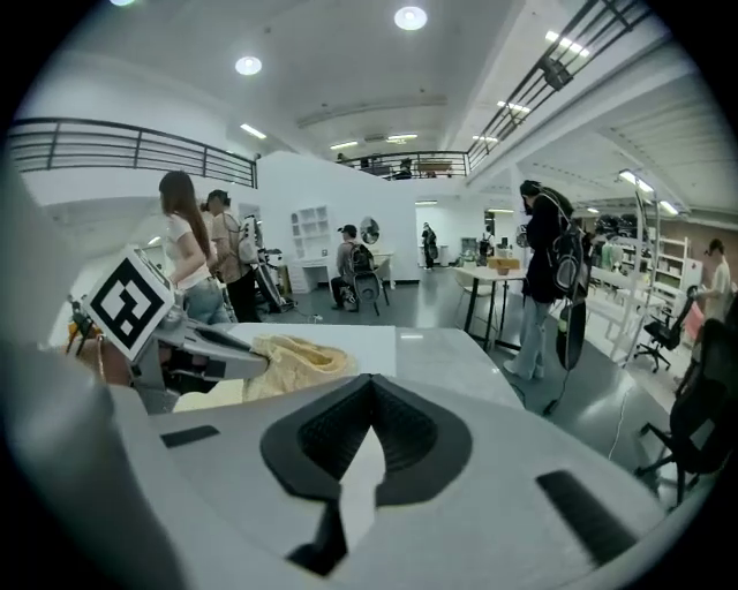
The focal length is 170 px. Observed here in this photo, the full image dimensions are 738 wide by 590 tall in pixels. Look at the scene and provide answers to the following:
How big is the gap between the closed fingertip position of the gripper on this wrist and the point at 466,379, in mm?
359

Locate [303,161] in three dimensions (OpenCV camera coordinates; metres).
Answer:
(-1.577, -3.000, 3.420)

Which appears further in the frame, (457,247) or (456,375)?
(457,247)

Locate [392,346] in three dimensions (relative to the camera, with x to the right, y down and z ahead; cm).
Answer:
(6.5, 17.0, 50.2)

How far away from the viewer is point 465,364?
15.23 inches

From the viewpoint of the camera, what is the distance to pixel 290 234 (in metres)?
3.906

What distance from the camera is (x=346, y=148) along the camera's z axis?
261.15 inches

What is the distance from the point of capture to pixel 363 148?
663.4cm

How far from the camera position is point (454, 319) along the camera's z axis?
216.6cm

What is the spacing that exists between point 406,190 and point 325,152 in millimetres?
6161

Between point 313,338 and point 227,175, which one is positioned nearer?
point 313,338

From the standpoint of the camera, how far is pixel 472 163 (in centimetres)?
405.3

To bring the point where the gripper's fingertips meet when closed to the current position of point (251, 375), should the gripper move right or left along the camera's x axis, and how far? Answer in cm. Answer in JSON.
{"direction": "left", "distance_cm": 12.6}

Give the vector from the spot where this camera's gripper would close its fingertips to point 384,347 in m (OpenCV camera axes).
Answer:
(0.047, 0.119, 0.393)

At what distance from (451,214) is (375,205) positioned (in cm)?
314.1

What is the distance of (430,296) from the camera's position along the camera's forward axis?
3058mm

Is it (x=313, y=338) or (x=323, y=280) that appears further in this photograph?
(x=323, y=280)

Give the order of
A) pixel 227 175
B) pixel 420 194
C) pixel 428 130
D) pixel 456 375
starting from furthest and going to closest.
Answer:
pixel 428 130 > pixel 420 194 > pixel 227 175 > pixel 456 375

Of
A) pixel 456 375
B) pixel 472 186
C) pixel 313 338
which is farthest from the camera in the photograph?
pixel 472 186

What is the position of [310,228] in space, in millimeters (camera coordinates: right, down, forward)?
(-1382, -1393, 3775)

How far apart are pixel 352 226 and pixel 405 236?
165.7 centimetres

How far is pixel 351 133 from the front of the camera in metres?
5.769

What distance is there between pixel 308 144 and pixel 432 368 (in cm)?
879.4

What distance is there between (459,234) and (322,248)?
4.459 meters

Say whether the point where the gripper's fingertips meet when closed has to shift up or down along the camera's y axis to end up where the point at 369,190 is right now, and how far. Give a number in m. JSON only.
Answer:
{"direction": "up", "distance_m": 2.185}

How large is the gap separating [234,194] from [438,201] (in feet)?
19.106

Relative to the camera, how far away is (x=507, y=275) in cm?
115.2
